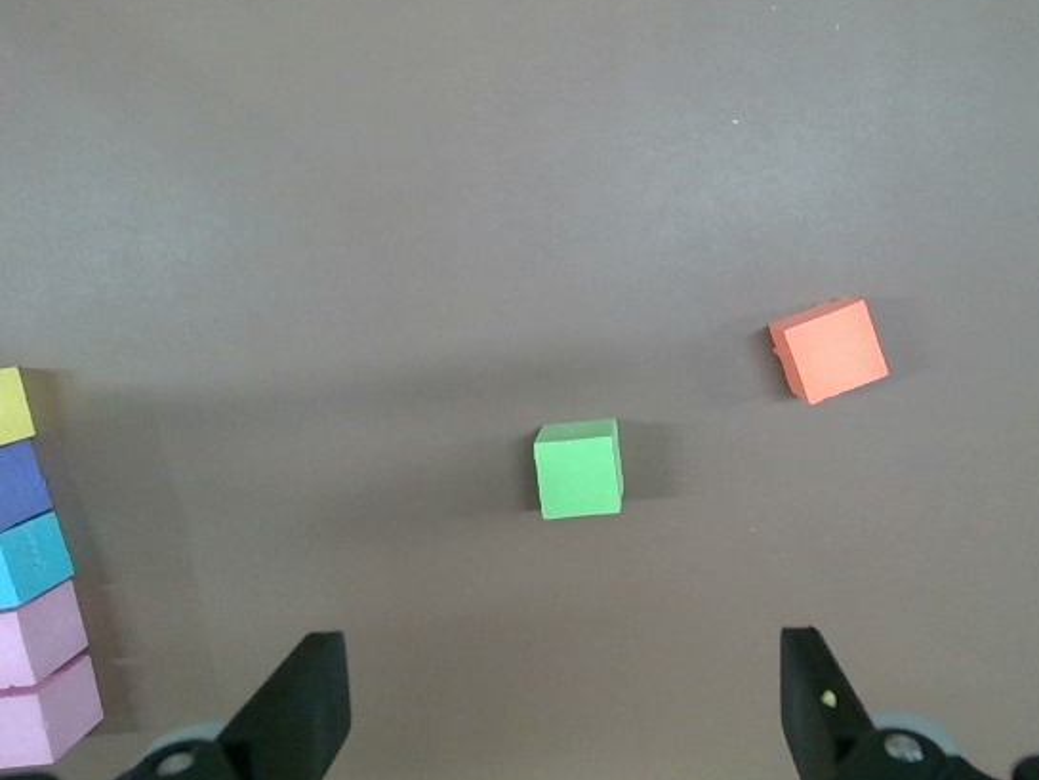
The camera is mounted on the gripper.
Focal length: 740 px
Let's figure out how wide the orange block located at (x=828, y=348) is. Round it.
About 0.07 m
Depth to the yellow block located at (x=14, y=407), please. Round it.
About 0.60 m
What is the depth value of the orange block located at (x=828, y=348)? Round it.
About 0.53 m
